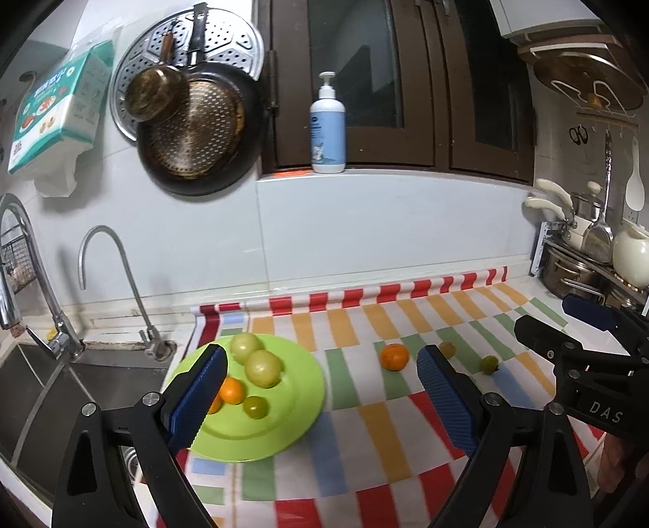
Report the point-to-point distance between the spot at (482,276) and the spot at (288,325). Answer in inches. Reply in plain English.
I get 17.9 in.
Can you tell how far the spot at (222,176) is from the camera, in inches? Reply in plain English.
13.8 in, roughly.
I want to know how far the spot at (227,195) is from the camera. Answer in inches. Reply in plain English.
It's about 15.3 in away.
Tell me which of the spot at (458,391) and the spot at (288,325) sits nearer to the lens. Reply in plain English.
I'd say the spot at (458,391).
